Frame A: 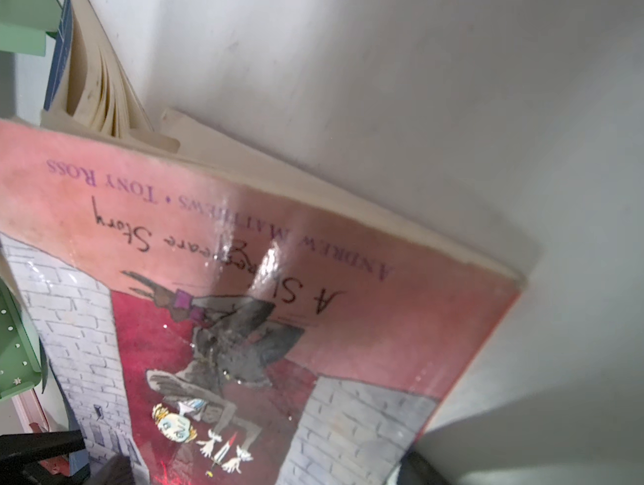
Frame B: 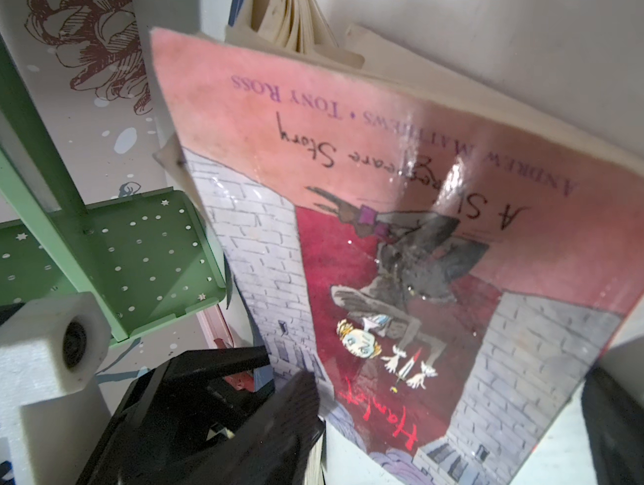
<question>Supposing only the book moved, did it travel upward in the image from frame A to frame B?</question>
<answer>Yes.</answer>
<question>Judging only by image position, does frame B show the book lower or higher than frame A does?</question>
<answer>Higher.</answer>
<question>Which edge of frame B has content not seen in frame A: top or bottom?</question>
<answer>Bottom.</answer>
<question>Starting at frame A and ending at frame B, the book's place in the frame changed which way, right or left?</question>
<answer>Right.</answer>
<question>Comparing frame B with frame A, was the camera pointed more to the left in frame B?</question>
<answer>Yes.</answer>
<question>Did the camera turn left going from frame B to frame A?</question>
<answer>No.</answer>
